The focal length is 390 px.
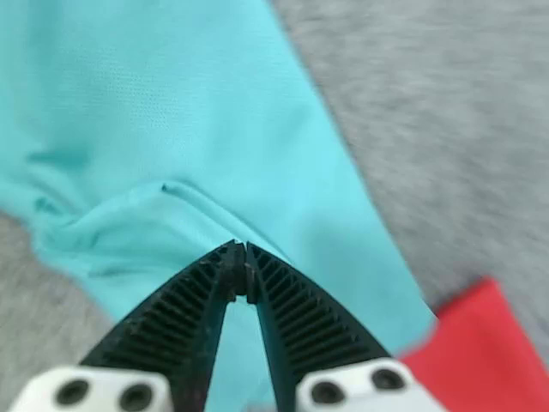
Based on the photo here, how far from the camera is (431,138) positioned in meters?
0.179

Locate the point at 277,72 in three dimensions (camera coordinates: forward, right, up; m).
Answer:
(0.163, 0.003, 0.054)

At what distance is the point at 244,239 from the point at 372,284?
69 millimetres

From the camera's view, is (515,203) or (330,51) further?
(515,203)

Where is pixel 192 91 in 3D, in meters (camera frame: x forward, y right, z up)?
(0.162, -0.032, 0.045)

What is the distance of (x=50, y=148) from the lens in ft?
0.535

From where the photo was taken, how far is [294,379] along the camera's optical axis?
0.261 feet

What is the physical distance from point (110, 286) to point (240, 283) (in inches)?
3.51

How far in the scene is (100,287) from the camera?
0.183 m

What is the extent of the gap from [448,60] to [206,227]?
0.129 meters

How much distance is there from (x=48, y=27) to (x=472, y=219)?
205 mm

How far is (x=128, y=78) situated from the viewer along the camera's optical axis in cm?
15.8

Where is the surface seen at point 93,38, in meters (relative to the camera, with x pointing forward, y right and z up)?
(0.152, -0.069, 0.063)

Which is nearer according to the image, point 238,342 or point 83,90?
point 83,90

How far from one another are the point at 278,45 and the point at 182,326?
0.386 ft

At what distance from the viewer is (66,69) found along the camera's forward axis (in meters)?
0.154

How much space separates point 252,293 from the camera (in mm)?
117

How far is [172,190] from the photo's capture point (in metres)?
0.172

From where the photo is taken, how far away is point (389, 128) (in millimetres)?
176

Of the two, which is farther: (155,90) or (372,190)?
(372,190)

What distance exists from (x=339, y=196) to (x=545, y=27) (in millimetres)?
115
